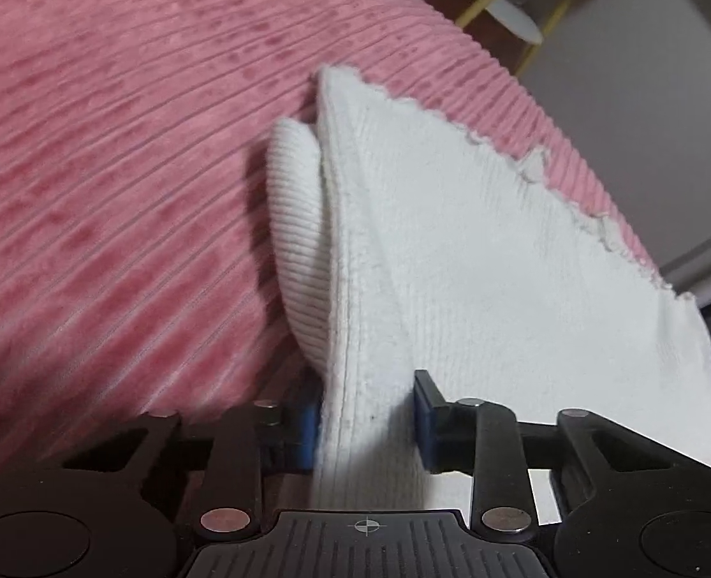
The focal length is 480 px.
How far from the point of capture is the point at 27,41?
156 mm

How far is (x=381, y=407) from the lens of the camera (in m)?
0.131

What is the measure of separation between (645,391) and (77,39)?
367mm

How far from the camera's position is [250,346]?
166 mm

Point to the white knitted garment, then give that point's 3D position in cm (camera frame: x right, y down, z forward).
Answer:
[491, 253], at (6.7, -1.7, 23.0)

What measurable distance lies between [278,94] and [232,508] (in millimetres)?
205

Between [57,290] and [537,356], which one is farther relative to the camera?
[537,356]

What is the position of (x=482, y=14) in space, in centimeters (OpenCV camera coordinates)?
(39.3, -85.1, 126.9)

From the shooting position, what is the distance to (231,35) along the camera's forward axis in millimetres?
224

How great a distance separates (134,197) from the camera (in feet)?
0.530

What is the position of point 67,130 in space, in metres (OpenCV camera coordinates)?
(-0.113, -0.061, 0.155)

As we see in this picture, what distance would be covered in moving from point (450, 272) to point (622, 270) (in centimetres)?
19.6

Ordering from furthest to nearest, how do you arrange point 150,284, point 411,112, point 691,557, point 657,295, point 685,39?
point 685,39, point 657,295, point 411,112, point 150,284, point 691,557

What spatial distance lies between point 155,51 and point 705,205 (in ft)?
5.856

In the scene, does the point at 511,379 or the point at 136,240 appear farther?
the point at 511,379

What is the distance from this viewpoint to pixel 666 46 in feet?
3.919

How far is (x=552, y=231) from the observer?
279 millimetres

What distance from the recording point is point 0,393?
113mm
